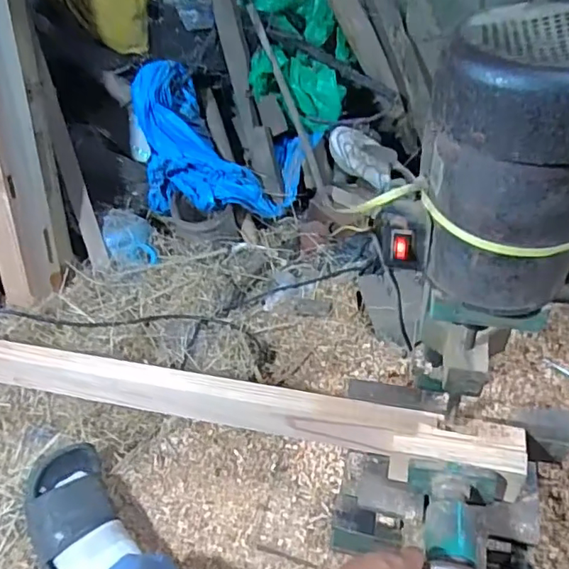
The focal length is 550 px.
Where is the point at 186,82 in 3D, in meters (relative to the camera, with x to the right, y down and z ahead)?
(-0.237, -0.490, 1.328)

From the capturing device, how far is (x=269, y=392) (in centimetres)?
74.2

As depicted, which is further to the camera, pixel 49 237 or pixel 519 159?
pixel 49 237

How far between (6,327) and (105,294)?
0.671 feet

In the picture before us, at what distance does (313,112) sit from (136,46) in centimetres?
46.7

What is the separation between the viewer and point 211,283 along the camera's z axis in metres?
1.19

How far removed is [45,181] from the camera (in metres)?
1.20

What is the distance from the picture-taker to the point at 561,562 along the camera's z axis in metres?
0.75

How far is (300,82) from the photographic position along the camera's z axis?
4.273 ft

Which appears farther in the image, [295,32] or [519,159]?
[295,32]

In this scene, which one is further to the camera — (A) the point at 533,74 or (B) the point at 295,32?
(B) the point at 295,32

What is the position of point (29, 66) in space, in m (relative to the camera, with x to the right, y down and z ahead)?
(-0.525, -0.449, 1.126)

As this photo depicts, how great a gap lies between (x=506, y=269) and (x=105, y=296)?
0.96 m

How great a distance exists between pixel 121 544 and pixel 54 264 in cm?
67.5

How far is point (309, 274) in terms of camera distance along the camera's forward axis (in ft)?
4.08

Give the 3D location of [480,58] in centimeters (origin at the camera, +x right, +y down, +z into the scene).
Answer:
(12.0, -13.8, 33.4)

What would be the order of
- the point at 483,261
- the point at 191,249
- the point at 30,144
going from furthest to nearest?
1. the point at 191,249
2. the point at 30,144
3. the point at 483,261

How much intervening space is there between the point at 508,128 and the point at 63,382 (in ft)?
2.46

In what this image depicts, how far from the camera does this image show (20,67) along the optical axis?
109.9cm

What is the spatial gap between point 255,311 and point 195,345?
149 mm

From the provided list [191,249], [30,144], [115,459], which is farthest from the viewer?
[191,249]

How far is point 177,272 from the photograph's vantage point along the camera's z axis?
1.19 meters

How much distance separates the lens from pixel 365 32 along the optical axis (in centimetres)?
129.5
